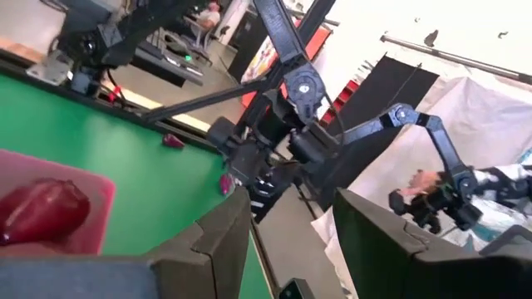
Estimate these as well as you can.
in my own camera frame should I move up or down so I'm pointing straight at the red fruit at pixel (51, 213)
Down.
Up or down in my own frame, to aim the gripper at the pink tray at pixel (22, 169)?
You'd move down.
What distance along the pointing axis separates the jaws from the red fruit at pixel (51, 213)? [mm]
About 132 millimeters, forward only.
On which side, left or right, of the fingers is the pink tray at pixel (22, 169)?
Should be left.
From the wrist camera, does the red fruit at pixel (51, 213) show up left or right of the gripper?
I'm going with left.
